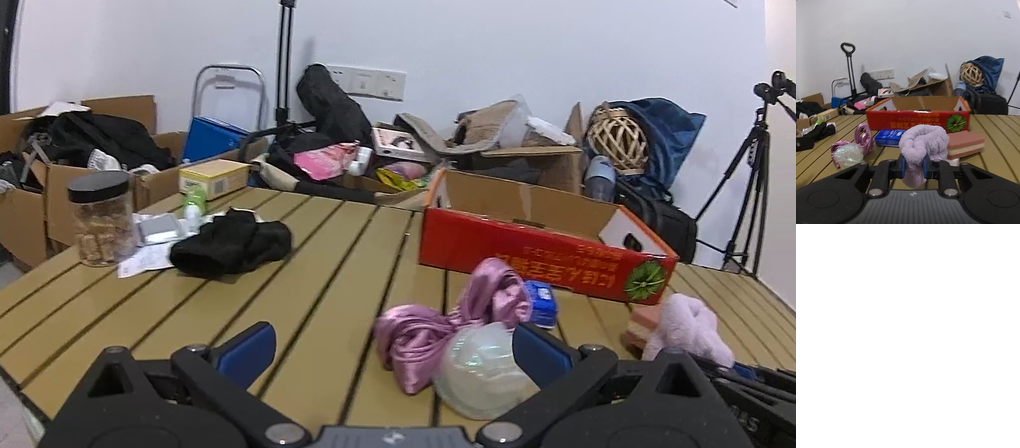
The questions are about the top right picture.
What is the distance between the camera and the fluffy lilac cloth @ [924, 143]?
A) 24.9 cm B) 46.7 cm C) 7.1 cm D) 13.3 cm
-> D)
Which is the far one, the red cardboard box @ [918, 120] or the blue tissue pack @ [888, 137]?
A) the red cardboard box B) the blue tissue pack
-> A)
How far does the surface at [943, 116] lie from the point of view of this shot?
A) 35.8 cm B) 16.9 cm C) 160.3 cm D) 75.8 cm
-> A)
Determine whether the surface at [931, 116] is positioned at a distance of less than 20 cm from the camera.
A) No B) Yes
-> A)
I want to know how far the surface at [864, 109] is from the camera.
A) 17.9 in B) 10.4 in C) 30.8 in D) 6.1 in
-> C)
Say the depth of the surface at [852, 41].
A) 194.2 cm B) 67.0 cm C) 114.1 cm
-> C)
